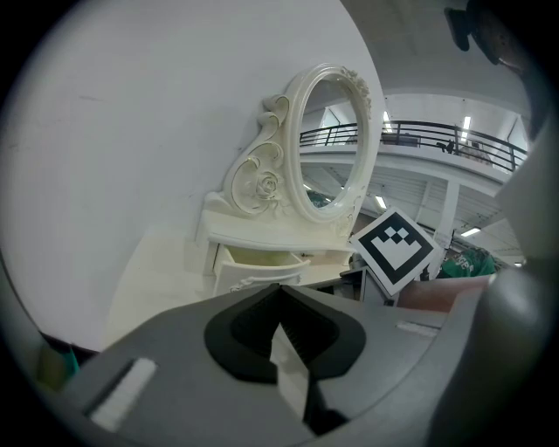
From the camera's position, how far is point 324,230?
555mm

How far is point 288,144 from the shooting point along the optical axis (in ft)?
1.004

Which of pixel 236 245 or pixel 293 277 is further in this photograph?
pixel 293 277

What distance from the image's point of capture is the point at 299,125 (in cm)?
29.8

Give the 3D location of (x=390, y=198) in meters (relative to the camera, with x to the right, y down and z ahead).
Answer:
(4.104, -0.885, 3.936)

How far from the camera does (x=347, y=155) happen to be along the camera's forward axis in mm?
3234

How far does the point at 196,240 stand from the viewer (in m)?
0.285

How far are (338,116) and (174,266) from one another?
17.671 ft

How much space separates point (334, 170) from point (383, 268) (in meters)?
4.697

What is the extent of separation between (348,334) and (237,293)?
7.5cm

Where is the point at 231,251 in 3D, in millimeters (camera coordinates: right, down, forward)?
(-75, 46, 202)

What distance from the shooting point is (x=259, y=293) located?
88mm

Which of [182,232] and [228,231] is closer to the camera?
[228,231]

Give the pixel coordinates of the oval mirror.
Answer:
[332, 144]

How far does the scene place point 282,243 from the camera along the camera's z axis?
0.243 metres

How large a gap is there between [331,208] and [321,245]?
0.258 metres

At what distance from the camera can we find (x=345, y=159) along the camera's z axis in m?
3.266

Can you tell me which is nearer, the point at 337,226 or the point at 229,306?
the point at 229,306
